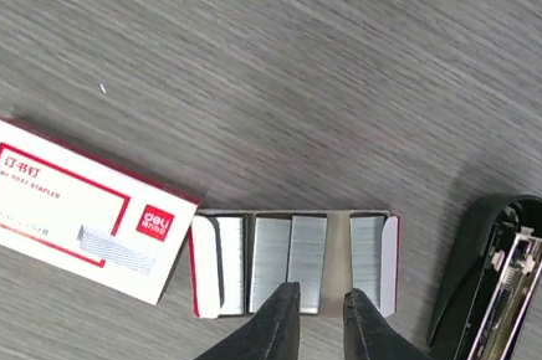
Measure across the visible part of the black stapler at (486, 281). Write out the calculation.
True span ≈ 3.2 cm
Edges: (446, 268), (532, 296)
Span in the image = √((532 − 446)² + (296 − 268)²) = 90 px
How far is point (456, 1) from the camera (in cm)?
16.3
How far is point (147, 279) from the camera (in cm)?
16.4
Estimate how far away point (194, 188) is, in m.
0.171
